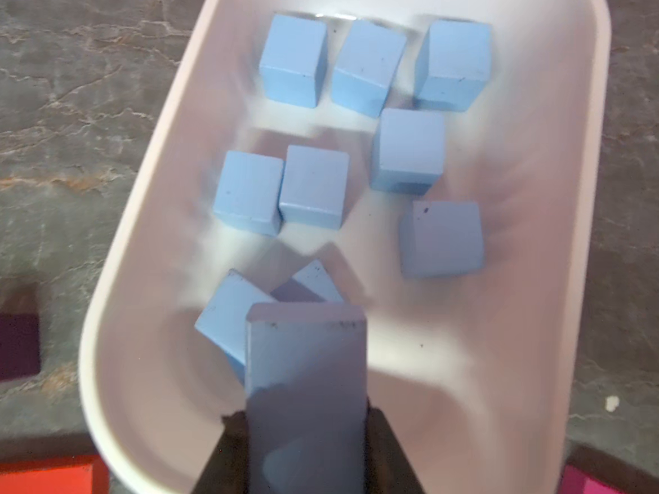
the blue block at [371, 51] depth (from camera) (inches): 7.5
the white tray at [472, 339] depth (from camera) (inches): 7.1
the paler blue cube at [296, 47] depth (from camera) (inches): 7.6
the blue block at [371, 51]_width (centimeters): 3.0
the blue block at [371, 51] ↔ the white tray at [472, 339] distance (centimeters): 14.0
